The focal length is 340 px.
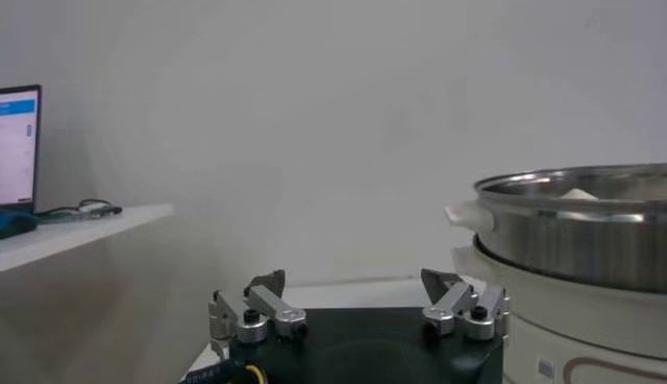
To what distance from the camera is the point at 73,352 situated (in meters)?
0.788

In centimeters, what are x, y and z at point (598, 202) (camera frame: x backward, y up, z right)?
(-27.0, -0.6, 20.9)

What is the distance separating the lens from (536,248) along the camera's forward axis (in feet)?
1.012

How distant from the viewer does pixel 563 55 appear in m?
0.638

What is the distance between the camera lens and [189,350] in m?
0.774

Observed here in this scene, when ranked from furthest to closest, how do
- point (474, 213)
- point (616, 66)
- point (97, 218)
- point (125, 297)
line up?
point (125, 297)
point (616, 66)
point (97, 218)
point (474, 213)

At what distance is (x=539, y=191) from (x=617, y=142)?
322 mm

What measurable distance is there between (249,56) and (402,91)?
1.014 ft

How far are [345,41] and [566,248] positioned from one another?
21.08 inches

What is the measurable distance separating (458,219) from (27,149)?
75.2 cm

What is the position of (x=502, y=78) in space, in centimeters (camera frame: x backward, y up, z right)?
(-65.1, 22.2, 31.8)

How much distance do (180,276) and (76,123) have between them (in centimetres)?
38.8

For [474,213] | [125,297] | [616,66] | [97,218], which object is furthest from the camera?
[125,297]

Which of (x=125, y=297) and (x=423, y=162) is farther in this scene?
(x=125, y=297)

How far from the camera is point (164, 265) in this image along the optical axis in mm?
747

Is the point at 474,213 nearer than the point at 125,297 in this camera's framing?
Yes

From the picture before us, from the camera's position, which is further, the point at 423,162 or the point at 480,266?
the point at 423,162

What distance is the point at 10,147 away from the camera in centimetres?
62.5

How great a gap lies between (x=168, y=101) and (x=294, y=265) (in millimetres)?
426

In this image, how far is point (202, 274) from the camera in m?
0.746

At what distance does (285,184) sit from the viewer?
70.6 centimetres

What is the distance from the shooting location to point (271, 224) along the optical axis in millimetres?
721

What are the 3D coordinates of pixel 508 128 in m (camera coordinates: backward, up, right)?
(-0.664, 0.129, 0.334)
